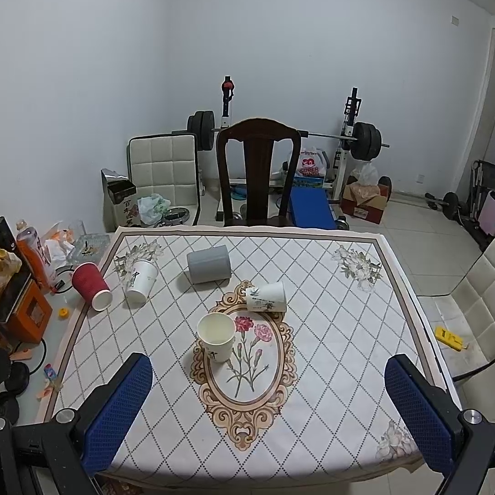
1. Is the grey cup at column 208, row 263 sitting left or right of the red cup at column 90, row 279 in the photo? Format: JSON
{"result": "right"}
2. Considering only width, is the grey cup at column 208, row 263 too wide to pass between fingers opened to 5cm? Format: JSON
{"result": true}
3. Which direction, right or left, gets the red cup at column 90, row 279 over to the white cup at column 266, row 297? Format: JSON
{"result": "right"}
